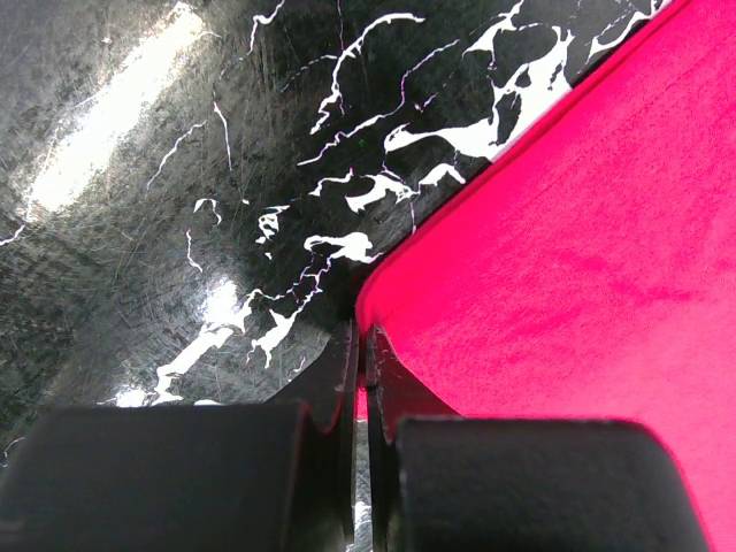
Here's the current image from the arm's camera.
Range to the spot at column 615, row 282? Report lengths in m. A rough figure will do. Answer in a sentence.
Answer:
The picture puts the spot at column 615, row 282 at a depth of 0.16 m.
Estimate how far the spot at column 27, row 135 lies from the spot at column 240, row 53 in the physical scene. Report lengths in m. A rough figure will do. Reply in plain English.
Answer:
Straight-line distance, the spot at column 240, row 53 to the spot at column 27, row 135: 0.06 m.
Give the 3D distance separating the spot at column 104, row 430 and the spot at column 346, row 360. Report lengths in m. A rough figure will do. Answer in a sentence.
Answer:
The actual distance between the spot at column 104, row 430 and the spot at column 346, row 360 is close to 0.08 m.
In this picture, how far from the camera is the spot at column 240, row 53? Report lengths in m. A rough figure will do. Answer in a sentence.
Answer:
The camera sees the spot at column 240, row 53 at a depth of 0.11 m.
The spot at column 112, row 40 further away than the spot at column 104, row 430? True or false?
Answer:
true
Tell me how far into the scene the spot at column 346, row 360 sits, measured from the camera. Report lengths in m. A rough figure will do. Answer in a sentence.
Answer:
The picture puts the spot at column 346, row 360 at a depth of 0.11 m.
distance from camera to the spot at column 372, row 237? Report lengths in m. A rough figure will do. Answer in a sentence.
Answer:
From the viewpoint of this photo, the spot at column 372, row 237 is 0.14 m away.
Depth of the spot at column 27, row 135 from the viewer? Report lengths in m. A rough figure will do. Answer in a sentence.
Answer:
The spot at column 27, row 135 has a depth from the camera of 0.11 m.
